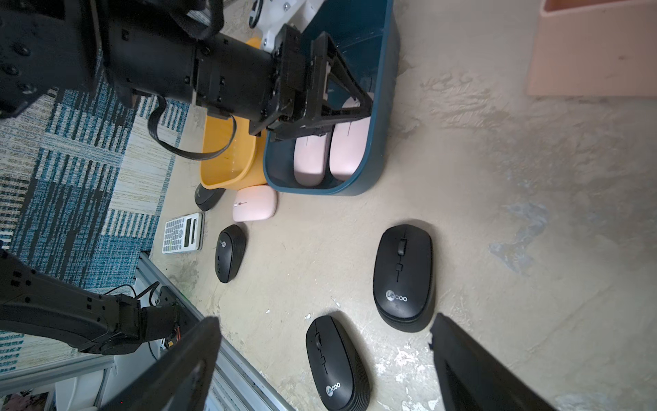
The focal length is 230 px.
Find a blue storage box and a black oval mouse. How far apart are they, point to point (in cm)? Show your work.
Blue storage box: at (359, 23), depth ~ 32.1 cm
Black oval mouse: at (231, 243), depth ~ 40.1 cm
Offset across the image ~ 36.5 cm
Depth offset = 40.1 - 32.1 = 8.0 cm
Total distance = sqrt(offset across the image**2 + depth offset**2) = sqrt(36.5**2 + 8.0**2) = 37.4 cm
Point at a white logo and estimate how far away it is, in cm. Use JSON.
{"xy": [391, 296], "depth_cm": 22.6}
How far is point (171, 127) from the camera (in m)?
0.716
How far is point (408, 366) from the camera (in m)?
0.235
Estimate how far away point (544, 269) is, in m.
0.189
